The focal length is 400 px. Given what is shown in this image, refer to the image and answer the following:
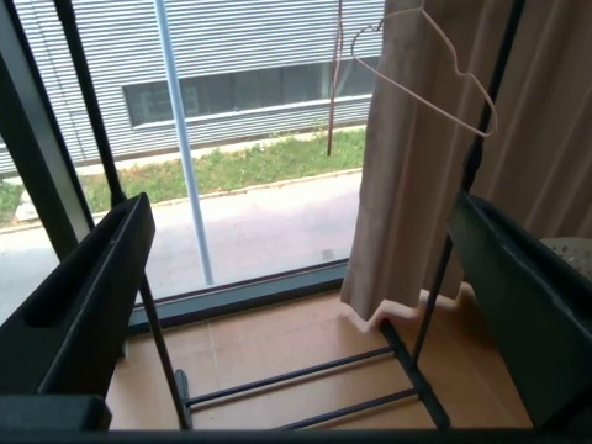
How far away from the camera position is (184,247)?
150.3 cm

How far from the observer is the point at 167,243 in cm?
147.4

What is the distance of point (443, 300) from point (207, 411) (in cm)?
95.6

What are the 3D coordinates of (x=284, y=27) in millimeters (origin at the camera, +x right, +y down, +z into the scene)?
(-34, -544, 1123)

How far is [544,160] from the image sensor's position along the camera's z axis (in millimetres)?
1226

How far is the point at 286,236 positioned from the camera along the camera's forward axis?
1.61 meters

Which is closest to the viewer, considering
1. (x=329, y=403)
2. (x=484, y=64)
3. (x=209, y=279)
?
(x=484, y=64)

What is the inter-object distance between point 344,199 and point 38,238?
109.1 centimetres

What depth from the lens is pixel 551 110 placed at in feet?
3.73

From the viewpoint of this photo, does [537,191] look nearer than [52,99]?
No

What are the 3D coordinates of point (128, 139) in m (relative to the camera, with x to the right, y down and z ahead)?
(-0.512, -0.252, 1.205)

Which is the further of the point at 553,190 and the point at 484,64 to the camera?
the point at 553,190

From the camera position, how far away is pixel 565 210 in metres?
1.37

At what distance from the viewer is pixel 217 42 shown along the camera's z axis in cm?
110.4

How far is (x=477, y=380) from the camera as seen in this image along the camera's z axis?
132.8 centimetres

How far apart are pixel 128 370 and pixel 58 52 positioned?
1.02 meters

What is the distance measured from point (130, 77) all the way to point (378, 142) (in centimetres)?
70.6

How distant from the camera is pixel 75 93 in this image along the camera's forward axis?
41.18 inches

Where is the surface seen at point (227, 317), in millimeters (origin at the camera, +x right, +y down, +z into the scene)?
(-266, 368, 1546)

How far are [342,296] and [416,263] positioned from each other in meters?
0.31

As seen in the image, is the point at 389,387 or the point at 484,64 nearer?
the point at 484,64

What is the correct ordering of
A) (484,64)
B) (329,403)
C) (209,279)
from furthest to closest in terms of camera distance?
(209,279), (329,403), (484,64)

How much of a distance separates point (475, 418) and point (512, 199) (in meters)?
0.69
